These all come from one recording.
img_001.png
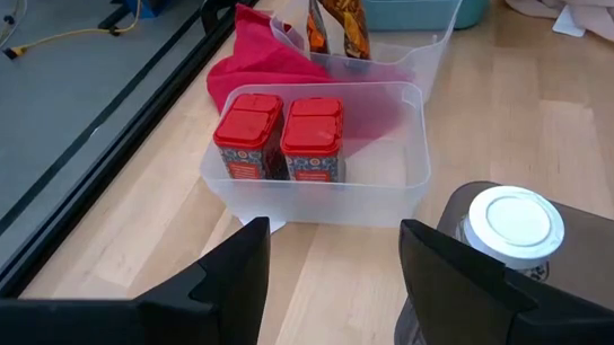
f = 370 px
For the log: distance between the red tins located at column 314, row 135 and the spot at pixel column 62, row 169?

180.4 cm

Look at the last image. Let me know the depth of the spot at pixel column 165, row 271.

32.1 cm

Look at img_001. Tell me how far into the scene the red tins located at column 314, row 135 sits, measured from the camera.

29.0 cm

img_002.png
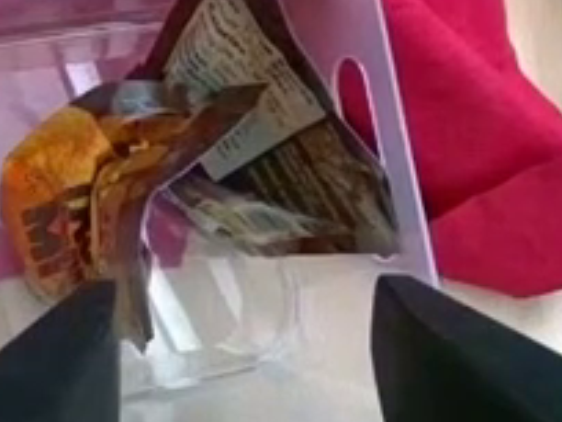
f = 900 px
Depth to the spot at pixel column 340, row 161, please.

20.6 cm

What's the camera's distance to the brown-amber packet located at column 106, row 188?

20.8 cm

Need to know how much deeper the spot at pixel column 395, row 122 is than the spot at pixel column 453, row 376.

15.6 cm

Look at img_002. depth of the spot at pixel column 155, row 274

29.7 cm

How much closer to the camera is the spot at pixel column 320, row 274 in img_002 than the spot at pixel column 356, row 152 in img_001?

7.2 cm

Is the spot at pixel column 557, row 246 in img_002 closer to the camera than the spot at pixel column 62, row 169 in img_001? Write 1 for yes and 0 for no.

1

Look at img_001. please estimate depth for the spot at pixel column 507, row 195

20.6 cm

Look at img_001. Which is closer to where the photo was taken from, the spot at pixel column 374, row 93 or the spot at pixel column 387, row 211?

the spot at pixel column 387, row 211

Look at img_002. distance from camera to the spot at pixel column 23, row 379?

7.6 cm

